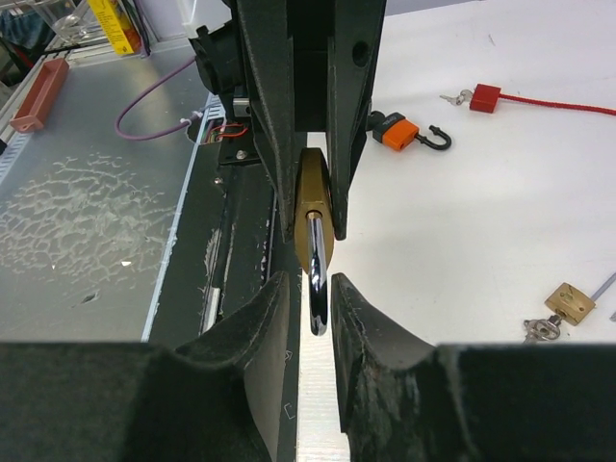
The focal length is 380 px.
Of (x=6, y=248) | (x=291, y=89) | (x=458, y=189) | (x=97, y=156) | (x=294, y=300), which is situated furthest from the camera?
(x=97, y=156)

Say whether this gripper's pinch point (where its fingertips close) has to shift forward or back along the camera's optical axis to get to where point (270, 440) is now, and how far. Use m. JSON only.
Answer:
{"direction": "back", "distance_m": 0.071}

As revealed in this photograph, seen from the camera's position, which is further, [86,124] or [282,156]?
[86,124]

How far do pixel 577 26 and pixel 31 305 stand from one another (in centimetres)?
84.1

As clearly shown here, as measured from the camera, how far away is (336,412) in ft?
1.07

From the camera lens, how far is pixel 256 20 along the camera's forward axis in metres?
0.15

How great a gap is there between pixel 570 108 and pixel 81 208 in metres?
0.67

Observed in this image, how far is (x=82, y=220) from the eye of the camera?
20.37 inches

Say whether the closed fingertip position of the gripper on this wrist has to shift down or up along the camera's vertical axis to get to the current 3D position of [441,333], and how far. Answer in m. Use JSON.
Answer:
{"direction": "down", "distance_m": 0.072}

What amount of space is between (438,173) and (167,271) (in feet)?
1.11

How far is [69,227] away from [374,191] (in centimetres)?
41.5

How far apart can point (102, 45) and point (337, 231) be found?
90.4 cm

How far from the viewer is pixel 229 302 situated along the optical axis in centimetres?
40.5

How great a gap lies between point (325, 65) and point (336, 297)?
12.5cm

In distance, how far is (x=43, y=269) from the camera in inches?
18.90

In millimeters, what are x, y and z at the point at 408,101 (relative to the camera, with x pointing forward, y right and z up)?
(531, 138, 189)

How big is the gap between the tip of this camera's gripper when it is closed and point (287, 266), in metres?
0.28

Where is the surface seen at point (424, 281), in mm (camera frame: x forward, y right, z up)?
(376, 113, -46)

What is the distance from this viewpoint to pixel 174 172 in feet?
1.76

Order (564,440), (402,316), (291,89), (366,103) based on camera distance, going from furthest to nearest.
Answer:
(402,316), (366,103), (291,89), (564,440)

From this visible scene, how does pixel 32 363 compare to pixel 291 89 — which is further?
pixel 291 89

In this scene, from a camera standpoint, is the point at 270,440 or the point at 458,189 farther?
the point at 458,189

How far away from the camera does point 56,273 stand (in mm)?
472

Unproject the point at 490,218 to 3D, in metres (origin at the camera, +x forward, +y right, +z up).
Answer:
(0.402, 0.192, 0.018)

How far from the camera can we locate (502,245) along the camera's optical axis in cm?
38.2

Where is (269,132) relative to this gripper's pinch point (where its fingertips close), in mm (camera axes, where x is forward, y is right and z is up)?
(19, -18, 65)

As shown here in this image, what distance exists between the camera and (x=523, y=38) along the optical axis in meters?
0.56
